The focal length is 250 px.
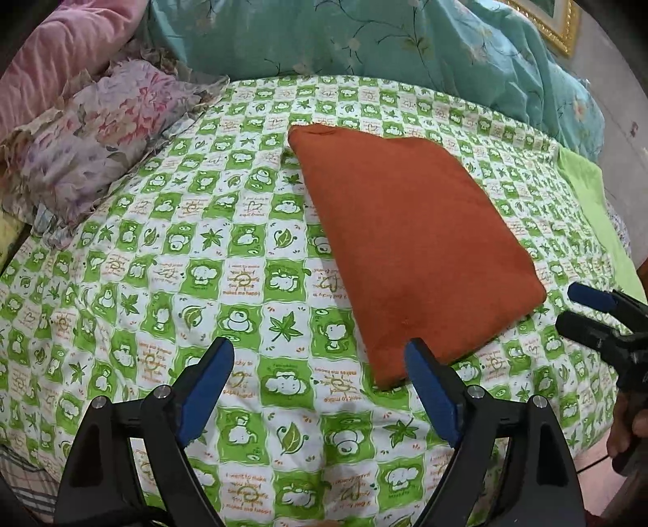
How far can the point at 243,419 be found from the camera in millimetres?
158

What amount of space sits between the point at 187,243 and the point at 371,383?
9.00 inches

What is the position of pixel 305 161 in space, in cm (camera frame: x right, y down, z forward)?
(-1.5, -13.0, 27.1)

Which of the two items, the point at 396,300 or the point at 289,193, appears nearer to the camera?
the point at 396,300

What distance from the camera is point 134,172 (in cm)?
29.6

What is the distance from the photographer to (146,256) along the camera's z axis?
0.23m

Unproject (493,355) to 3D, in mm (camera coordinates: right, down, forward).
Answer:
(179, 84, 201)

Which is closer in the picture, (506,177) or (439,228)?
(439,228)

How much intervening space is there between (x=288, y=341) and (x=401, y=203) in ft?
0.58

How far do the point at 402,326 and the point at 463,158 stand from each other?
38.5 cm

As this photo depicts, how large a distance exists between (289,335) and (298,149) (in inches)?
8.56

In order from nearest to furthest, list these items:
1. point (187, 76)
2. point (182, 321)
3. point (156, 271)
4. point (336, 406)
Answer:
point (336, 406) < point (182, 321) < point (156, 271) < point (187, 76)

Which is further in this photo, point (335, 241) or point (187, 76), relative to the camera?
point (187, 76)

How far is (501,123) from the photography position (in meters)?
0.39

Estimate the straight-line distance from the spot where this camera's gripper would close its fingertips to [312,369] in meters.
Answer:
0.07

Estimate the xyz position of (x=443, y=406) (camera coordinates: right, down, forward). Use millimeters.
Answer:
(43, 46, 70)

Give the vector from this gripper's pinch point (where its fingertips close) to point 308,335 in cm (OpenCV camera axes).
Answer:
(-0.8, 1.7, 7.3)

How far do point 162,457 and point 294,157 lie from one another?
0.36 metres

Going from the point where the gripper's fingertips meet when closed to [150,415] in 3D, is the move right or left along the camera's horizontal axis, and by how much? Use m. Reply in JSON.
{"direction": "left", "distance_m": 0.052}

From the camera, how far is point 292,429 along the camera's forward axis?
0.16 m

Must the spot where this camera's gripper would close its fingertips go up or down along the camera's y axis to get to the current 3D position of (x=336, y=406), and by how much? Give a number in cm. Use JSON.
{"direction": "down", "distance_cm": 6.0}

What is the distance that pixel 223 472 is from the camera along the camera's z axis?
0.434 ft

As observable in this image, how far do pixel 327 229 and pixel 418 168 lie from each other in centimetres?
16.0

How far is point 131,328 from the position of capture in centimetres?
18.2

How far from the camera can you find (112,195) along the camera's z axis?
0.27m

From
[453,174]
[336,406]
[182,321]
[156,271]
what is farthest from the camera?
[453,174]

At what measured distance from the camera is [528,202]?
13.47 inches
